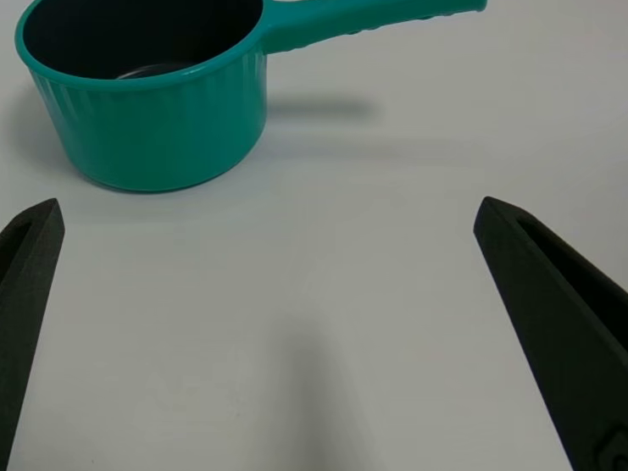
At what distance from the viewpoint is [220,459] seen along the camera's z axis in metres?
0.169

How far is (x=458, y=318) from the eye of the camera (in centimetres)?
20.8

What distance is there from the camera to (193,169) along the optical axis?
0.240 meters

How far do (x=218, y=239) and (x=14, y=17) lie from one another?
271mm

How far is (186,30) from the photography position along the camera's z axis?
29.3cm

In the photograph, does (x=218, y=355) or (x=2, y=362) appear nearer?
(x=2, y=362)

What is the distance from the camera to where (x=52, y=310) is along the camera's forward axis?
0.203 metres

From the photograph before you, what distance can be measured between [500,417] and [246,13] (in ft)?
0.660

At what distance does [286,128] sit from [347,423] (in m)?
0.156

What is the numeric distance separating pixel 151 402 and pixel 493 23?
0.302 m

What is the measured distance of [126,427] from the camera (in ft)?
0.570

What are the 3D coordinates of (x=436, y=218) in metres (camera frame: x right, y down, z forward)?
(0.050, -0.007, 0.241)

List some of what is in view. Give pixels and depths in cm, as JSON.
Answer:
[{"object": "pot", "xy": [160, 88], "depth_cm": 20.0}]

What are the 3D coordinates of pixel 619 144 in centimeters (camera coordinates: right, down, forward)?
(13.9, -4.2, 27.6)

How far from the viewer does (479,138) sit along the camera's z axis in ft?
0.911

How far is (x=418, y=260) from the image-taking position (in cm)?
22.6

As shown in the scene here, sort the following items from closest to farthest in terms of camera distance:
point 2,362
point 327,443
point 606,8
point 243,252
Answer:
point 2,362 → point 327,443 → point 243,252 → point 606,8

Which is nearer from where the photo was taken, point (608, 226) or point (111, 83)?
point (111, 83)
